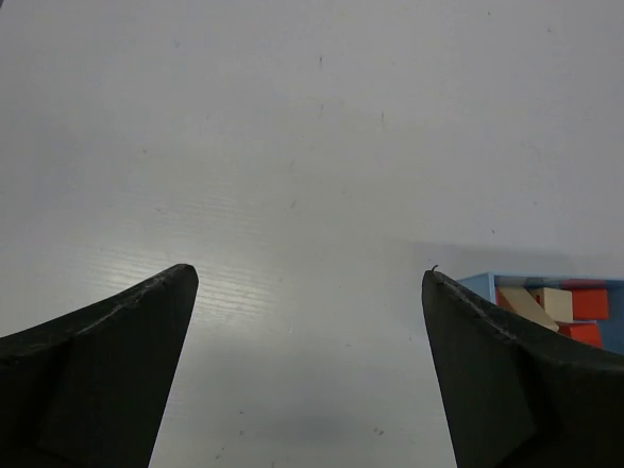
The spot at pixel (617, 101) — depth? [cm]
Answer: 48.4 centimeters
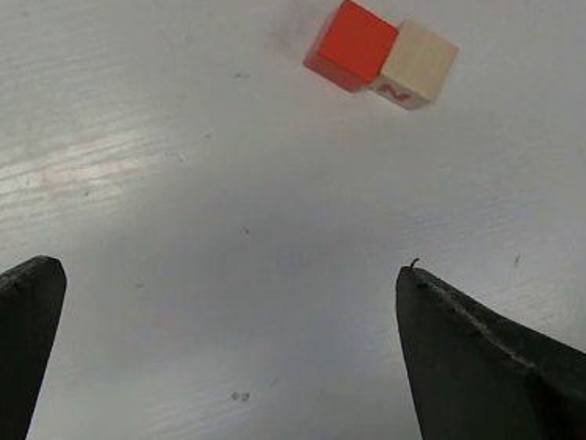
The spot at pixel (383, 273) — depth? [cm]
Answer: 32.3 centimeters
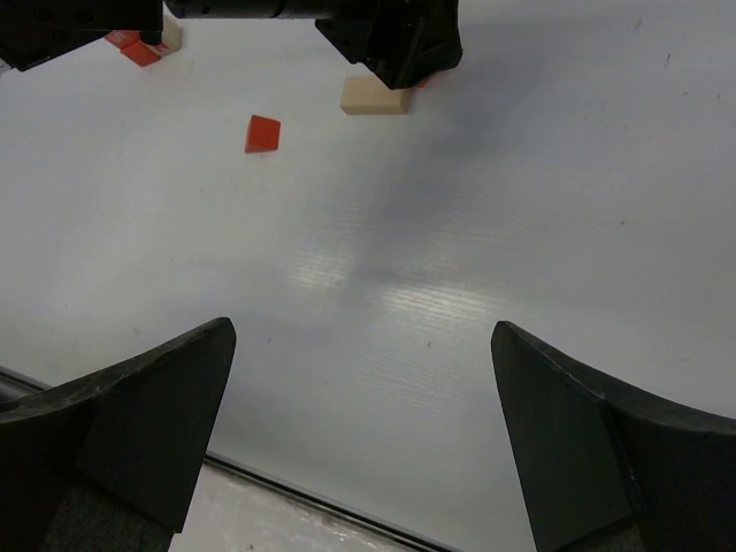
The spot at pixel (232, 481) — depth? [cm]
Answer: 38.4 centimeters
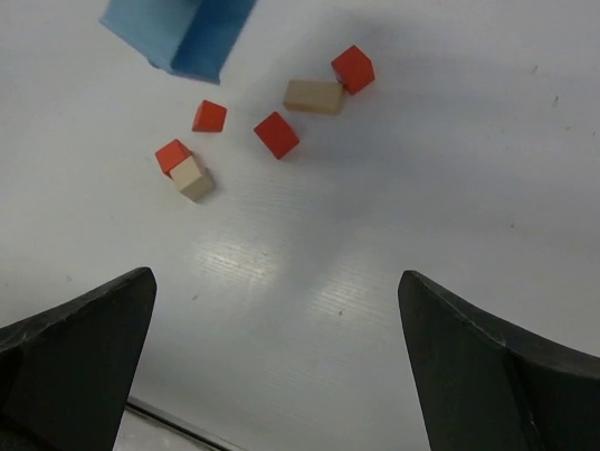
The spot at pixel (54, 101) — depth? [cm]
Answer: 57.4 centimeters
